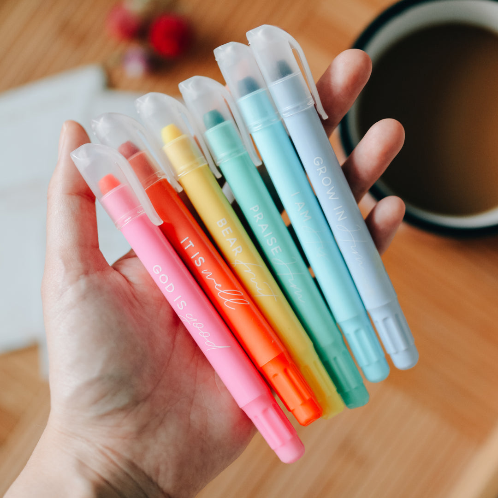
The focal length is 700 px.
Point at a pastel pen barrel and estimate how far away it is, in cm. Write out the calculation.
Position in the image: (332, 190)
Opposite edges: (265, 25), (409, 366)
Apparent span = √((409 − 265)² + (366 − 25)²) = 370 px
Physical span ≈ 13.3 cm
Distance from the camera = focal length × physical span / apparent span = 700 × 13.3 / 370 = 25.2 cm
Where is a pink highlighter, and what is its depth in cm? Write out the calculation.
Position in the image: (185, 293)
Opposite edges: (85, 145), (294, 459)
Apparent span = √((294 − 85)² + (459 − 145)²) = 377 px
Physical span ≈ 13.4 cm
Distance from the camera = focal length × physical span / apparent span = 700 × 13.4 / 377 = 24.9 cm
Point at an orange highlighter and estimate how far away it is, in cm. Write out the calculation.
Position in the image: (211, 269)
Opposite edges: (106, 115), (313, 419)
Apparent span = √((313 − 106)² + (419 − 115)²) = 368 px
Physical span ≈ 13.2 cm
Distance from the camera = focal length × physical span / apparent span = 700 × 13.2 / 368 = 25.1 cm
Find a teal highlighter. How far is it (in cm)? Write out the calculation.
Position in the image: (302, 206)
Opposite edges: (227, 44), (379, 380)
Apparent span = √((379 − 227)² + (380 − 44)²) = 369 px
Physical span ≈ 13.3 cm
Distance from the camera = focal length × physical span / apparent span = 700 × 13.3 / 369 = 25.2 cm
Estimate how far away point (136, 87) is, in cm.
32.6
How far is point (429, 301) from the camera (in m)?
0.316
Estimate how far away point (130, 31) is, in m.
0.322
